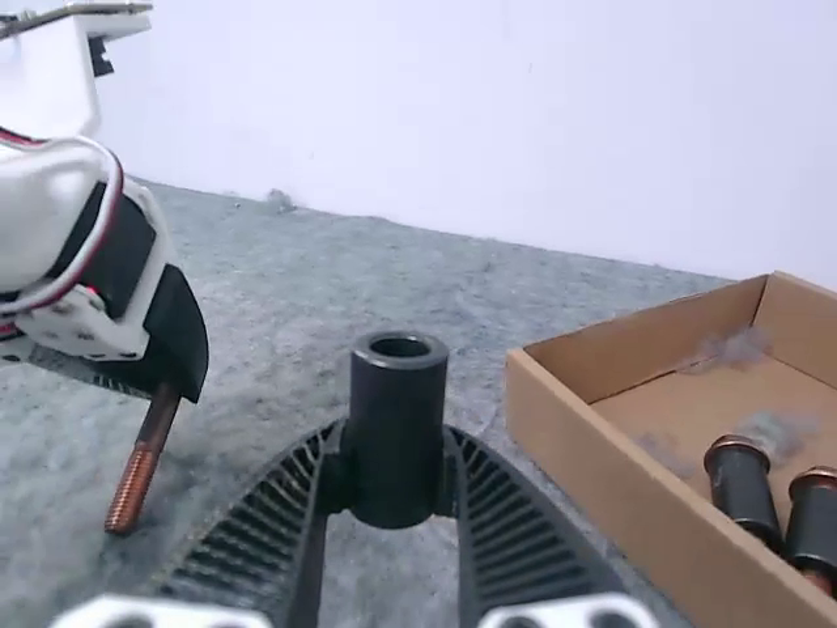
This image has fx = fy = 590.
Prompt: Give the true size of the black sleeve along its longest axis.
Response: About 4.0cm

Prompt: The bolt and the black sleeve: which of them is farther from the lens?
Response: The bolt

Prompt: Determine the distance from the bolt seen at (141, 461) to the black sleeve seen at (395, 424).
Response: About 12.9cm

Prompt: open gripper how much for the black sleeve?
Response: About 2.0cm

